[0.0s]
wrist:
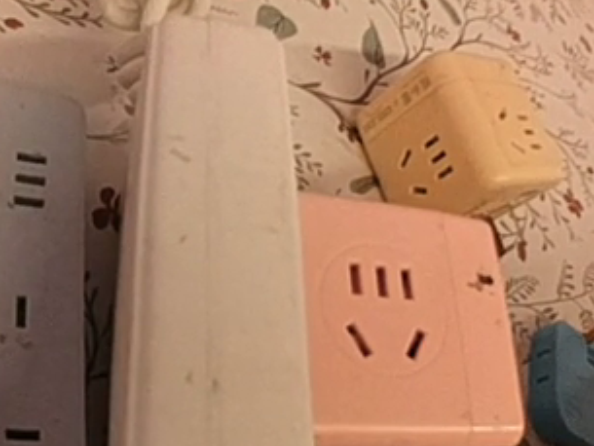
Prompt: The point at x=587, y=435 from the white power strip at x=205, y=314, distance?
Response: 23.0 cm.

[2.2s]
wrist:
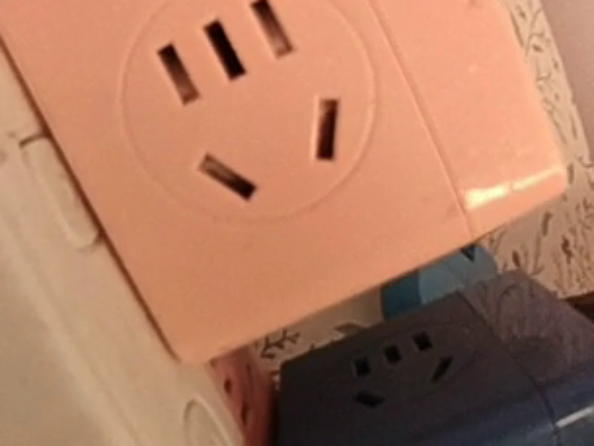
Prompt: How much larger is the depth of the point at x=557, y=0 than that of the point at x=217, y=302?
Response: 49.4 cm.

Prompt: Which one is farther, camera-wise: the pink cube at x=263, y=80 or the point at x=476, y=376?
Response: The point at x=476, y=376.

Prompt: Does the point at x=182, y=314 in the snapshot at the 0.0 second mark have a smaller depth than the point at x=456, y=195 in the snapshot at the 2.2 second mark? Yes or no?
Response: No.

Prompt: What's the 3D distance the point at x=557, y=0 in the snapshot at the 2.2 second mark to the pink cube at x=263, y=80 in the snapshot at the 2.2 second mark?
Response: 59.1 cm.

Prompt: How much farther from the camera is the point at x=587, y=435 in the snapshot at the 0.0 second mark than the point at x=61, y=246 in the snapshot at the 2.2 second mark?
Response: 19.6 cm.

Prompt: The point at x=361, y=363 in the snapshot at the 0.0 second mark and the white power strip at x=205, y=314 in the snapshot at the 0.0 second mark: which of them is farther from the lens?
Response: The point at x=361, y=363 in the snapshot at the 0.0 second mark.

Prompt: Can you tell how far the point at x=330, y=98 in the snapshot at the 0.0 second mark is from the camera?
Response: 27.9 cm.

